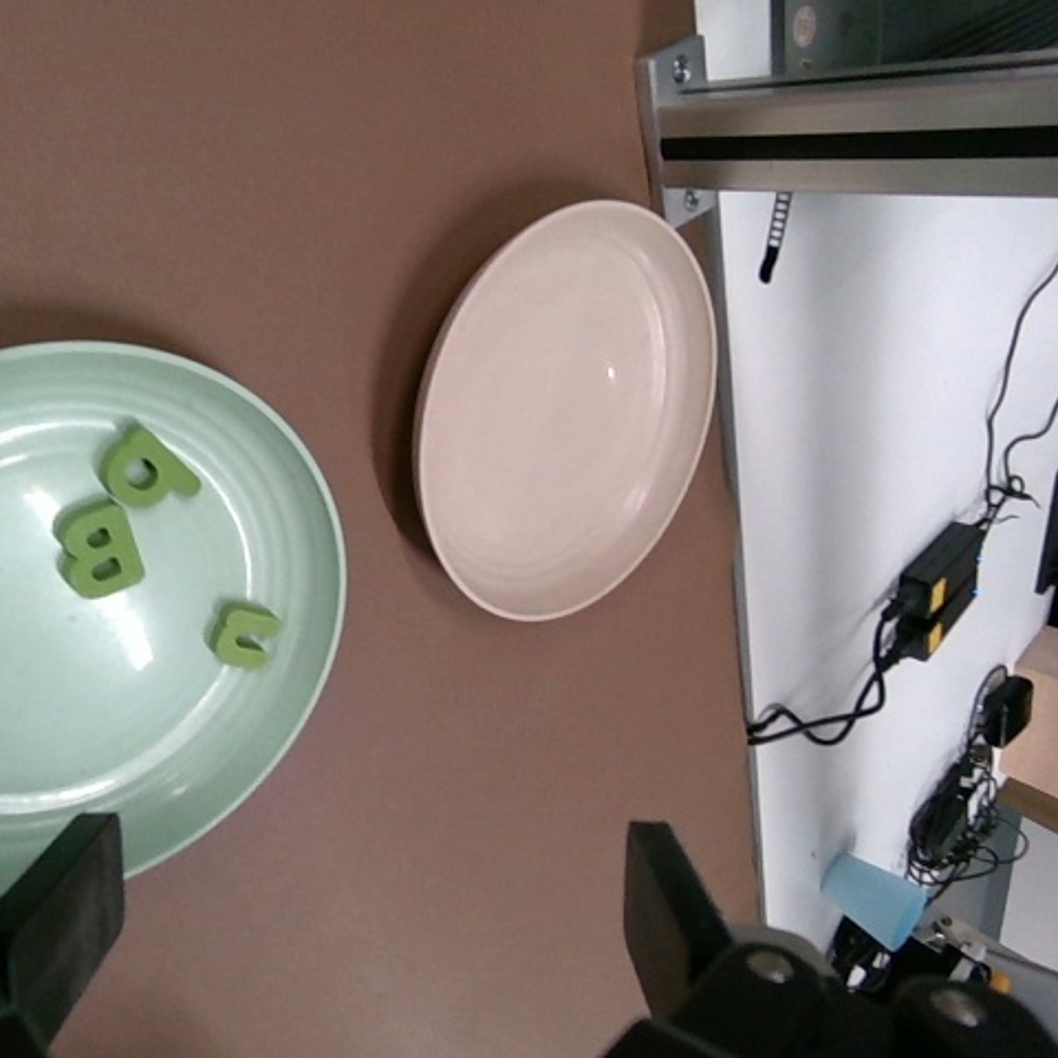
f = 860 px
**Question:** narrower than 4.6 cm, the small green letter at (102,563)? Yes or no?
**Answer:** Yes.

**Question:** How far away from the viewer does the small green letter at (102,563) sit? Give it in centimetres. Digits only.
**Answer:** 29.6

